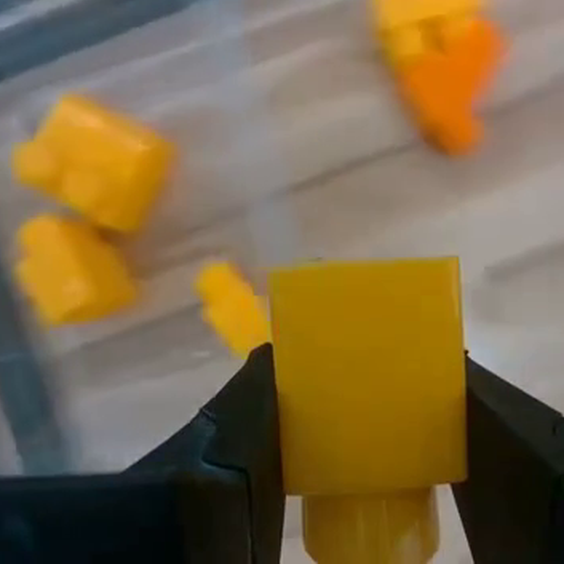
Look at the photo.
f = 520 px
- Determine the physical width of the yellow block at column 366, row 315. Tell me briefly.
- Roughly 0.032 metres.
